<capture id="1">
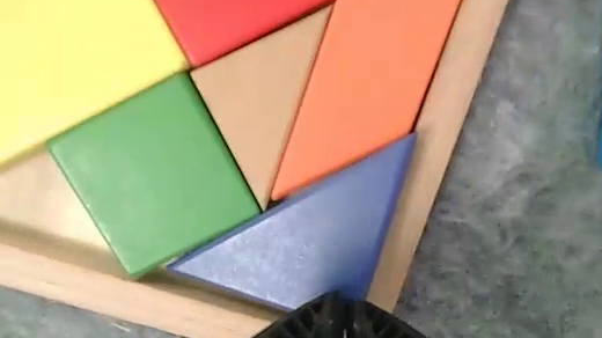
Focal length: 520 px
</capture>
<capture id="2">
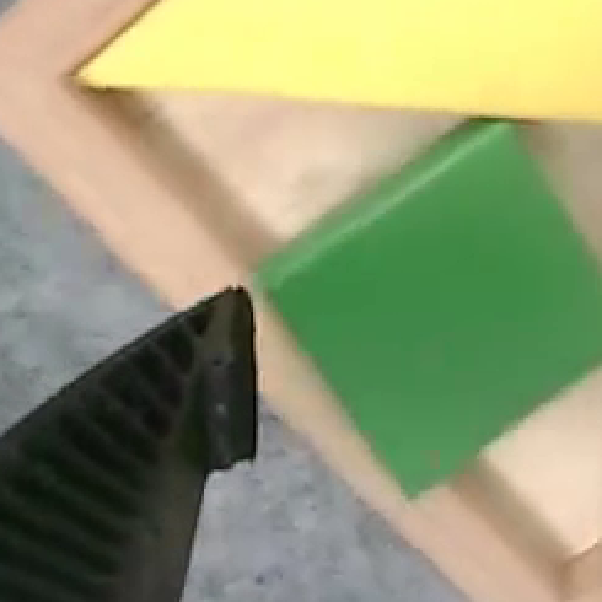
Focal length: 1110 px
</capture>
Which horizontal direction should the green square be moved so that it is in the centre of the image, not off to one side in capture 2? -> Left.
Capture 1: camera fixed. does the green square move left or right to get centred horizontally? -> Right.
